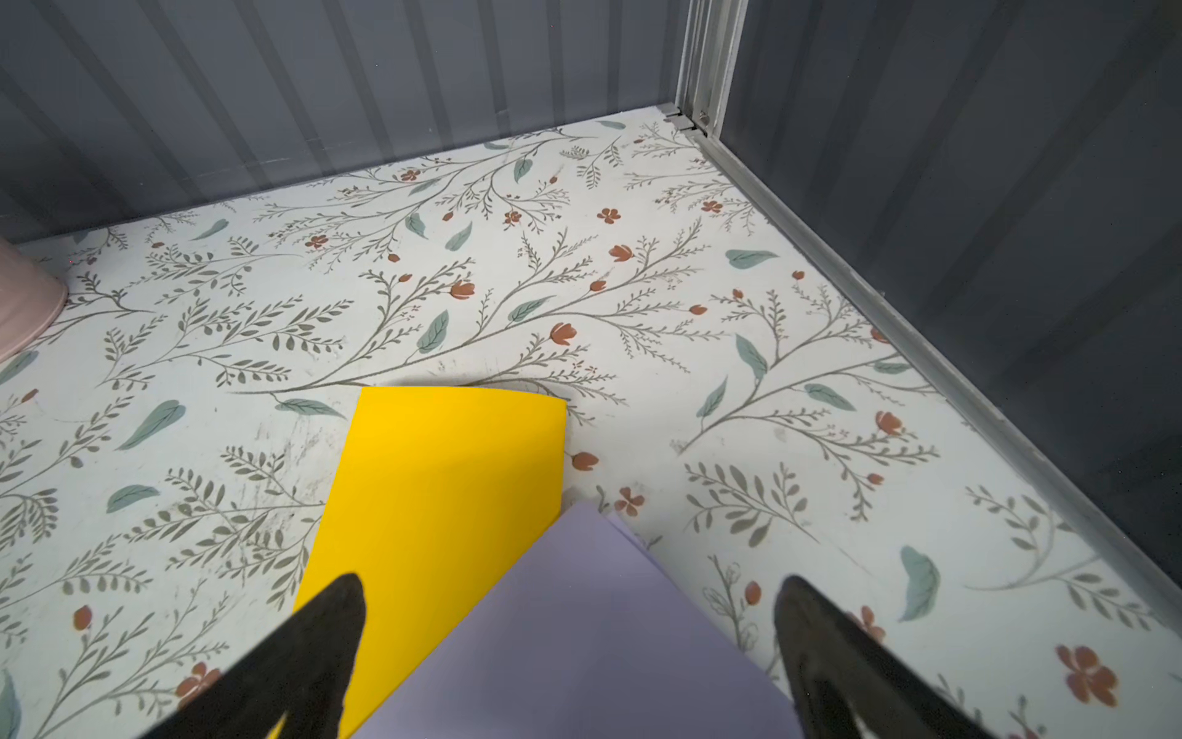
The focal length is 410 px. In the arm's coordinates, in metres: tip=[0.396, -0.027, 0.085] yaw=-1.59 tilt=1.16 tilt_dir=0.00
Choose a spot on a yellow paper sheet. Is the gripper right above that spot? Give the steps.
Yellow paper sheet: pixel (445, 499)
Where the gripper would land: (582, 642)
Error right in the picture ≈ -0.058 m
Error up in the picture ≈ 0.050 m
Picture right, in the arm's axes = (cos(yaw), sin(yaw)) = (cos(-1.59), sin(-1.59)) = (-0.019, -1.000)
Picture up, in the arm's axes = (-sin(yaw), cos(yaw)) = (1.000, -0.019)
Move = error right × picture right + error up × picture up = -0.058 × (-0.019, -1.000) + 0.050 × (1.000, -0.019) = (0.051, 0.057) m
Target = tip + move = (0.396, -0.027) + (0.051, 0.057) = (0.447, 0.030) m
Length of the move = √(0.051² + 0.057²) = 0.076 m
Lined up (within 0.02 m)? 0.076 ≥ 0.02, so no
